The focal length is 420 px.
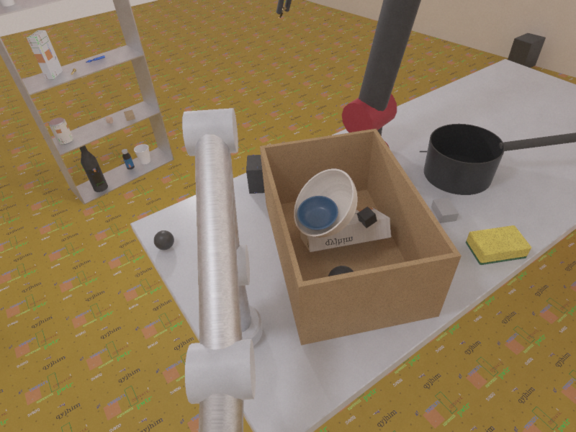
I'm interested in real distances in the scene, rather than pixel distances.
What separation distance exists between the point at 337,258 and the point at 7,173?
2.344m

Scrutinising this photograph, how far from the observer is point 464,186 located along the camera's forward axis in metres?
0.987

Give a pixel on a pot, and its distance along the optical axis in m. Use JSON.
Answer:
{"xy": [472, 150], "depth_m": 1.090}

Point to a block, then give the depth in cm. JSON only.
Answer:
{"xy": [444, 210], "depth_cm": 93.7}

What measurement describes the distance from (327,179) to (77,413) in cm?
122.8

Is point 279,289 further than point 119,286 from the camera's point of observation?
No

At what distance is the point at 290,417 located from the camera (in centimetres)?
65.1

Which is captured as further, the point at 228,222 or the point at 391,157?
the point at 391,157

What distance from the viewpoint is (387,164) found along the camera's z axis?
0.868 meters

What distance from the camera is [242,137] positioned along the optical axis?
2593 mm

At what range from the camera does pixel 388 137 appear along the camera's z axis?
1.199 m

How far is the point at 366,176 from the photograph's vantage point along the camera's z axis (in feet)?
3.289

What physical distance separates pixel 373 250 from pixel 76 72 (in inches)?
66.75

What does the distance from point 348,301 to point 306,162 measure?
372 mm

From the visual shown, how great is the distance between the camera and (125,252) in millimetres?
1939

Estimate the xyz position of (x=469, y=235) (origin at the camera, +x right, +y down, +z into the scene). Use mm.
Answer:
(379, 41, 876)

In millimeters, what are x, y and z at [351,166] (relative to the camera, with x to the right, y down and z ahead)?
(146, -114, 971)

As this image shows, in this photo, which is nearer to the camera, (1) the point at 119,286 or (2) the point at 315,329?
(2) the point at 315,329

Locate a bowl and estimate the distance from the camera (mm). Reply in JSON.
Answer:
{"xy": [334, 191], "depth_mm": 839}

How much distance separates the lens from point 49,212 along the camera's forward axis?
2.166 m
